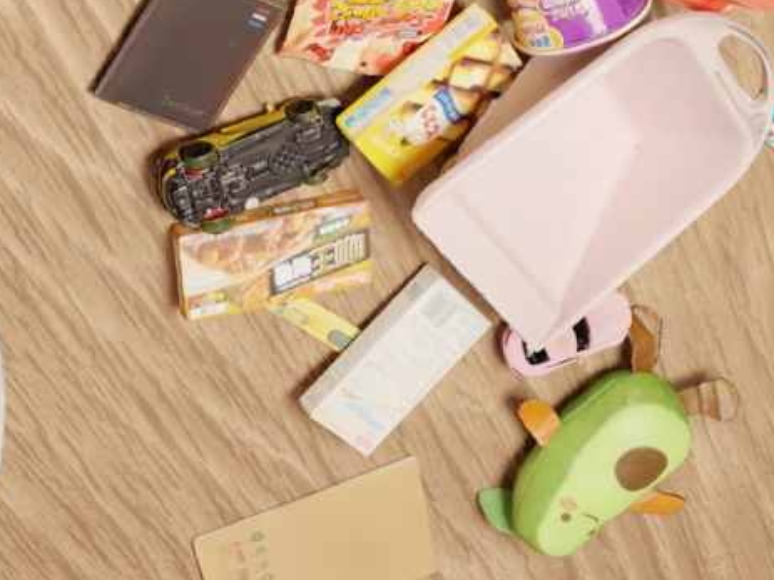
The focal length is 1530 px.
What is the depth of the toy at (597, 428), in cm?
139.5
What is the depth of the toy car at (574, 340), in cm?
133.5
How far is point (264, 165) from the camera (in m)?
1.127
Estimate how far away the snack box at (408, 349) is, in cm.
128.2
